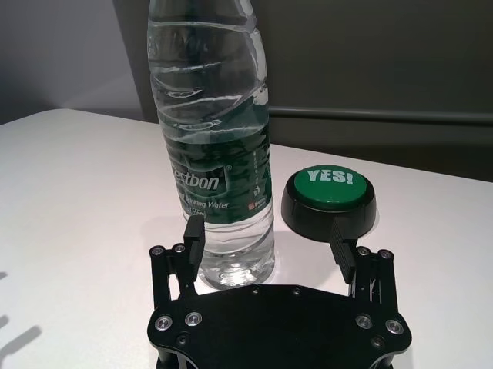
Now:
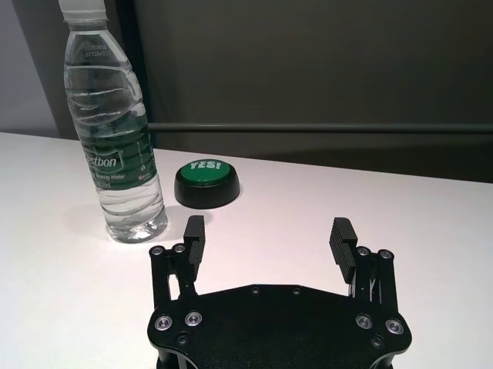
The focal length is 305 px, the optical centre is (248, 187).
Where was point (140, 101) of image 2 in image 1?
[264, 81]
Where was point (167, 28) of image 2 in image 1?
out of view
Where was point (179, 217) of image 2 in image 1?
[288, 250]
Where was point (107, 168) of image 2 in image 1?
[203, 191]
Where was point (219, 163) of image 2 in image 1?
[350, 175]
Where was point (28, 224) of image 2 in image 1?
[100, 236]
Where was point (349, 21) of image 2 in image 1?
out of view
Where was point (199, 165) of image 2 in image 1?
[322, 176]
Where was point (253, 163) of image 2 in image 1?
[384, 171]
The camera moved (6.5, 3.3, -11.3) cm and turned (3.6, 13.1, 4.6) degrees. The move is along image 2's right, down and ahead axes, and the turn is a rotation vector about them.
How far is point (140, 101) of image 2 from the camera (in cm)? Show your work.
Match in image 1: (264, 81)
Lens distortion: small
Without the rotation = (264, 81) rotated by (-3.6, -13.1, -4.6) degrees = (186, 102)
Shift in x = 186 - 140 = 46 px
Pixels from centre = 186 - 248 = -62 px
Depth = (focal length * move right - pixels from centre * move ahead) / shift = (305 * 6.5 - (-62) * (-11.3)) / 46 = (1982.5 - 700.6) / 46 = 1281.9 / 46 = 27.9 cm
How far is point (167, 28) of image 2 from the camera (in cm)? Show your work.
Match in image 1: out of view, so can't triangulate
Depth ≈ 84.0 cm
